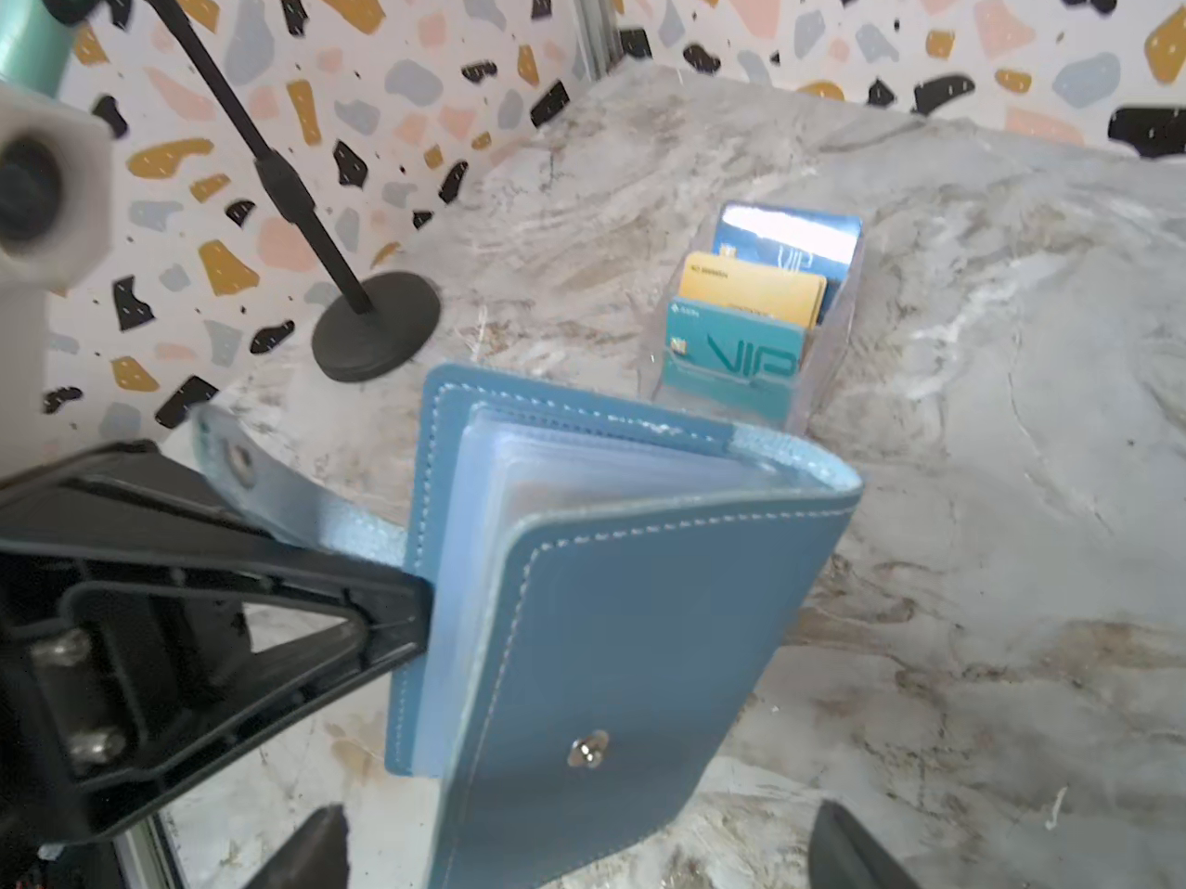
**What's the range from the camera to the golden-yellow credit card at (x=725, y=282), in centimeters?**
38.2 centimeters.

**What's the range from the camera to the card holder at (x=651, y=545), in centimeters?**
9.5 centimeters.

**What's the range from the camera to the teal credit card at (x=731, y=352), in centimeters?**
37.1 centimeters.

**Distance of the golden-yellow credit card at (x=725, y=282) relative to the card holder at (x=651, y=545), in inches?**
12.7 inches.

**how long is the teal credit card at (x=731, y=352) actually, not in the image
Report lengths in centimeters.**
8.1 centimeters.

